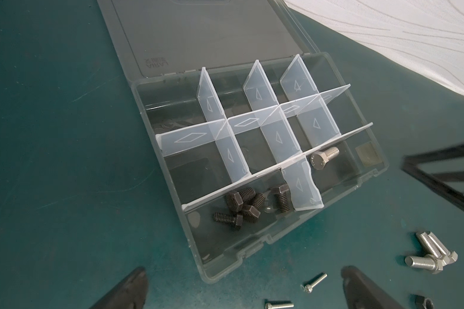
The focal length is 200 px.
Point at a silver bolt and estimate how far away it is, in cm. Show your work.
Location: (310, 286)
Opposite edges: (305, 291), (323, 272)
Size in pixels = sqrt((323 - 305)^2 + (291 - 272)^2) = 26 px
Physical size ≈ 3.4 cm
Distance from the camera = focal length * physical size / size in pixels = 200 * 3.4 / 26 = 26.2 cm
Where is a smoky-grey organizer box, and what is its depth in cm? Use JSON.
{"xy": [238, 123], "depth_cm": 23.7}
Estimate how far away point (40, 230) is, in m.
0.176
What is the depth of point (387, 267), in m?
0.293
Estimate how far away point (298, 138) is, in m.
0.308
